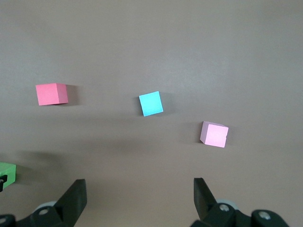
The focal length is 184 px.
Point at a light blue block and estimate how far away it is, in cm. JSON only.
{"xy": [151, 103], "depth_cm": 52.3}
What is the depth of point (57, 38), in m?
0.56
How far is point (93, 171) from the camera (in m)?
0.61
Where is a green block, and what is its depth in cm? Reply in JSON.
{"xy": [7, 172], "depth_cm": 57.0}
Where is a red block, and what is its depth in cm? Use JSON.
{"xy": [52, 93], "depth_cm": 51.3}
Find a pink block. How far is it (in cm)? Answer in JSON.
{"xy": [214, 134], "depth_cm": 53.3}
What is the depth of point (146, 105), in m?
0.52
